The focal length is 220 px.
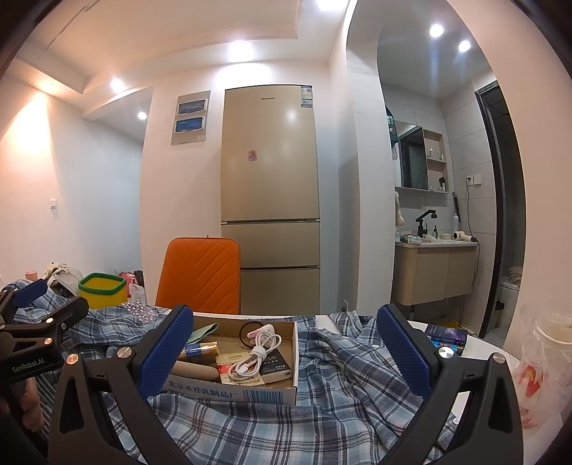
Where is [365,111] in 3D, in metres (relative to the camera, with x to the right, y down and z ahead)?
(0.498, -0.813, 1.143)

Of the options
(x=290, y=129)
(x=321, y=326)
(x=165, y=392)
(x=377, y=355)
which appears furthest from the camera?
(x=290, y=129)

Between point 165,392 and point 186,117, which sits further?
point 186,117

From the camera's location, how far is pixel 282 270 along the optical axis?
1.14 metres

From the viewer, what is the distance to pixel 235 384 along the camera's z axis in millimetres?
236

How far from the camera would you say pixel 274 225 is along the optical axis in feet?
3.67

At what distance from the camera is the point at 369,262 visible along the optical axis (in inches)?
48.10

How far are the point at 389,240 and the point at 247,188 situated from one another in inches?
33.95

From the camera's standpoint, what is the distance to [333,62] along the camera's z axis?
4.465 ft

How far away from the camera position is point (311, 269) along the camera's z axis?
1.15 metres

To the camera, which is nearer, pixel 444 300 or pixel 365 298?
pixel 365 298

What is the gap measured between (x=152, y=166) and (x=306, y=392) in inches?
76.77

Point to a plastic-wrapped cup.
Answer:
(547,361)

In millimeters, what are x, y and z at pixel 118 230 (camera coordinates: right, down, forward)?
(-2491, -162, 2585)

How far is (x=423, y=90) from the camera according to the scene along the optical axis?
4.855 ft

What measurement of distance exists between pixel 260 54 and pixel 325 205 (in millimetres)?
1483

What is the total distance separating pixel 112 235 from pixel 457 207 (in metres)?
4.22

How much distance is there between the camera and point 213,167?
1.58 meters
